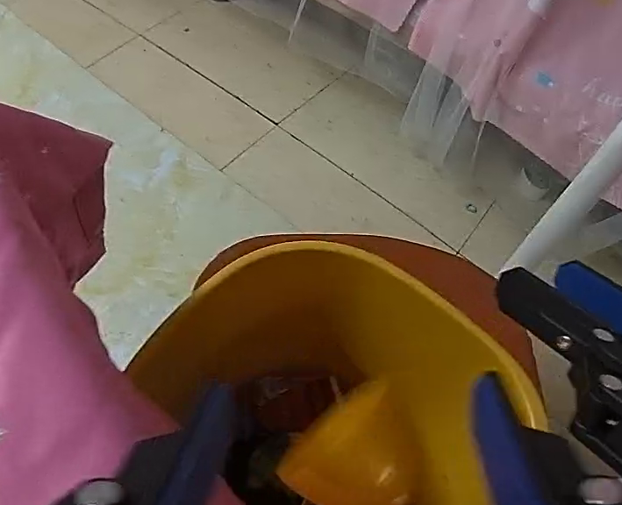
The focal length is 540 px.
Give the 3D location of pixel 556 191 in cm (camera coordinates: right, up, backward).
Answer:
(56.3, 14.2, -114.5)

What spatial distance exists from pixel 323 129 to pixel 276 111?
4.70 inches

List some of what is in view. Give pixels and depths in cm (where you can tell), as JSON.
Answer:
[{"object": "small yellow plastic cup", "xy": [358, 453]}, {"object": "round yellow plastic bin", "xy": [432, 326], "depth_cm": 32.3}]

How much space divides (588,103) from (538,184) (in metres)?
0.290

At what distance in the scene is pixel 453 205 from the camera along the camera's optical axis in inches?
46.45

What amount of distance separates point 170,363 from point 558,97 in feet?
2.976

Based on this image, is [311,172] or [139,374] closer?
[139,374]

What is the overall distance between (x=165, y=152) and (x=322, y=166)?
1.146ft

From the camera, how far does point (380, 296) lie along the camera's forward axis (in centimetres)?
33.6

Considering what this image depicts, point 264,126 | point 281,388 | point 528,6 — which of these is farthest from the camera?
point 264,126

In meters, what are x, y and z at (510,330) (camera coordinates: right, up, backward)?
(0.217, -0.086, -0.558)

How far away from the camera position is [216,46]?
133.6 cm

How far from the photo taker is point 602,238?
3.366ft

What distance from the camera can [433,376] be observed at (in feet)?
1.170

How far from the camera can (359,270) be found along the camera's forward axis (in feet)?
1.059

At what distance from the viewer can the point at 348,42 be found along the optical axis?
3.875 feet

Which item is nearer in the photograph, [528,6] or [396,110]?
[528,6]

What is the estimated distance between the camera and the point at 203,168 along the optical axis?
1.133 meters
